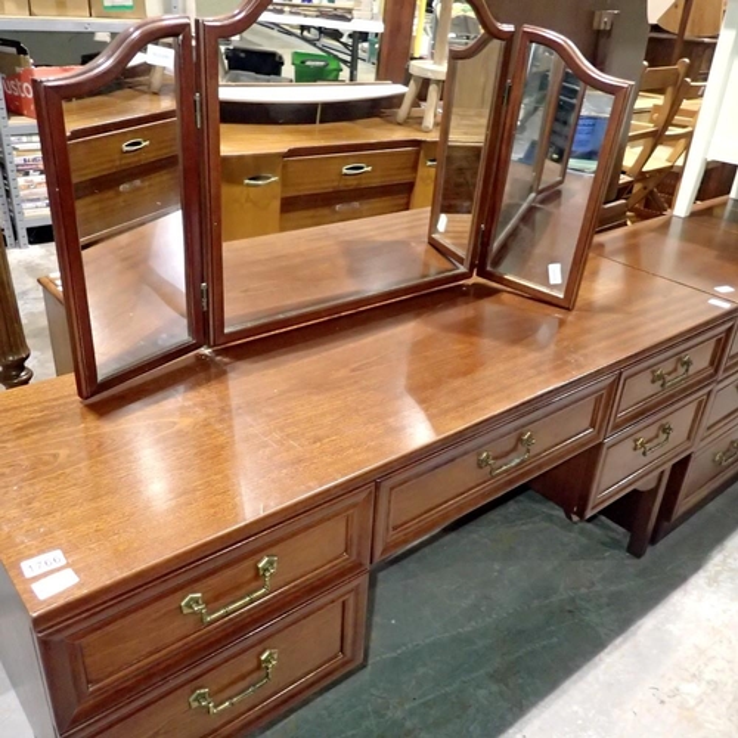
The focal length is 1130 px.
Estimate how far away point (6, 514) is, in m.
1.351
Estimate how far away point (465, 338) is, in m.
1.784
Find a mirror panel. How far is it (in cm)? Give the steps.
Location: (127, 205)
Edge pixels: (127, 377), (130, 40)
Span in pixels = sqrt((130 - 127)^2 + (377 - 40)^2) = 337 px
Real span: about 45.0 cm
Distance = focal length * real span / span in pixels = 1130 * 45.0 / 337 = 150.9 cm
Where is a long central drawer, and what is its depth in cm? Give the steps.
Location: (486, 468)
Edge pixels: (377, 527), (613, 388)
Span in pixels = sqrt((613 - 377)^2 + (527 - 388)^2) = 274 px
Real span: about 40.5 cm
Distance = focal length * real span / span in pixels = 1130 * 40.5 / 274 = 167.0 cm
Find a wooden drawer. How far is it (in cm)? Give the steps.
Location: (216, 594)
Edge pixels: (59, 682), (369, 517)
Span in pixels = sqrt((369 - 59)^2 + (682 - 517)^2) = 351 px
Real span: about 43.7 cm
Distance = focal length * real span / span in pixels = 1130 * 43.7 / 351 = 140.7 cm
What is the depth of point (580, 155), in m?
1.856
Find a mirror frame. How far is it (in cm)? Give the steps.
Location: (67, 199)
Edge pixels: (108, 388), (129, 28)
Span in pixels = sqrt((129 - 108)^2 + (388 - 28)^2) = 361 px
Real span: about 45.1 cm
Distance = focal length * real span / span in pixels = 1130 * 45.1 / 361 = 141.2 cm
